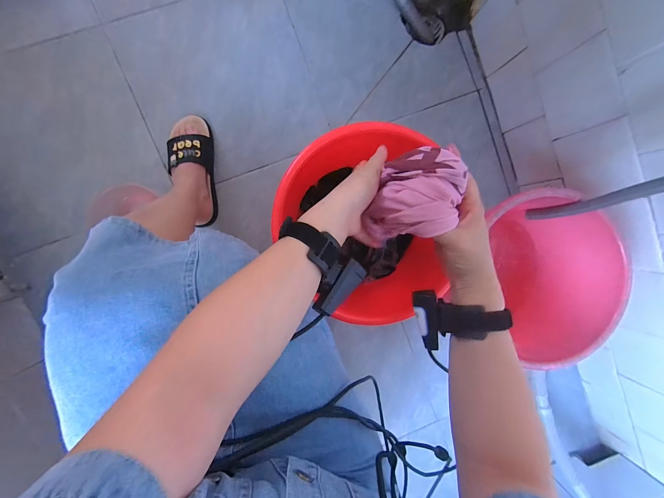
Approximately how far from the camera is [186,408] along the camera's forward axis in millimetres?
189

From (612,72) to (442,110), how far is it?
31.5 centimetres

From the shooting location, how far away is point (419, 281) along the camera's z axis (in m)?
0.540

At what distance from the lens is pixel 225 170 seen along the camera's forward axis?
0.667 metres

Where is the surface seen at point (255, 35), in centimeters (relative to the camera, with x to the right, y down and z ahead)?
(-17.8, -50.0, 65.4)

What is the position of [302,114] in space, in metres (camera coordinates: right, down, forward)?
(-0.071, -0.326, 0.677)

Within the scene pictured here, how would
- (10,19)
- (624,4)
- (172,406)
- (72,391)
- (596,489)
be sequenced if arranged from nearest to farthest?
(172,406) → (72,391) → (624,4) → (10,19) → (596,489)

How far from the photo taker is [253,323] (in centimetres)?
23.0

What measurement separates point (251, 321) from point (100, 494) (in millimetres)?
120

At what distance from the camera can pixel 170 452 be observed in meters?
0.174

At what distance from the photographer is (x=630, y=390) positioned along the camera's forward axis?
2.251 ft

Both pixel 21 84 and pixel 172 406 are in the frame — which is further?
pixel 21 84

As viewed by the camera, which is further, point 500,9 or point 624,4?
point 500,9

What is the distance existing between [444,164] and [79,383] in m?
0.398

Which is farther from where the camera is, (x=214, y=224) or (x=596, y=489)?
(x=596, y=489)

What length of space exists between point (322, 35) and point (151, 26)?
390mm

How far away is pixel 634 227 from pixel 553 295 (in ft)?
0.613

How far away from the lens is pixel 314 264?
0.270m

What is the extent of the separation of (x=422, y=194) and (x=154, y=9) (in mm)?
774

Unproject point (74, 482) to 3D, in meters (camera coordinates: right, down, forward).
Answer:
(-0.134, 0.121, 0.145)

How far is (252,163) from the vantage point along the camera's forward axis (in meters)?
0.671

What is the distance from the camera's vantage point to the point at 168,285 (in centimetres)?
27.5

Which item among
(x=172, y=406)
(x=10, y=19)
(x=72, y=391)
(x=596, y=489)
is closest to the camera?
(x=172, y=406)
